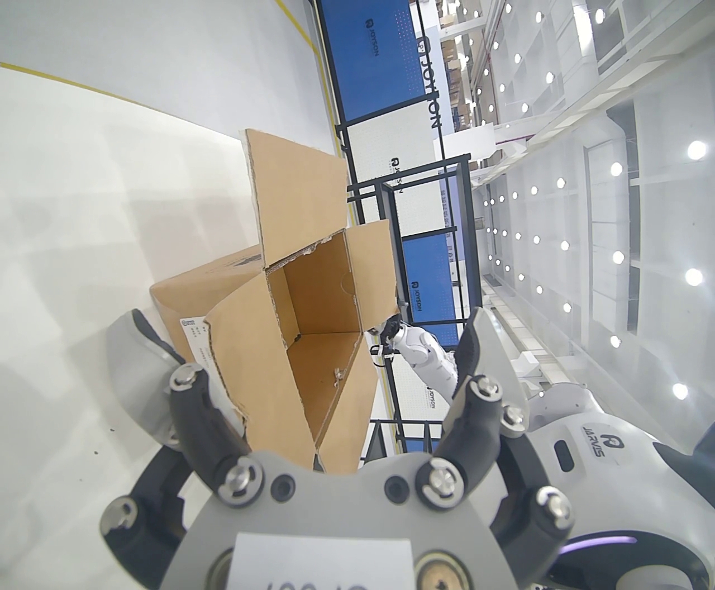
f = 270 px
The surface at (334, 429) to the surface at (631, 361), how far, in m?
Close to 5.46 m.
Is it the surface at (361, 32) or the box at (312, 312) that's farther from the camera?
That's the surface at (361, 32).
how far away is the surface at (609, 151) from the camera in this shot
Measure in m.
Looks like 3.40 m.
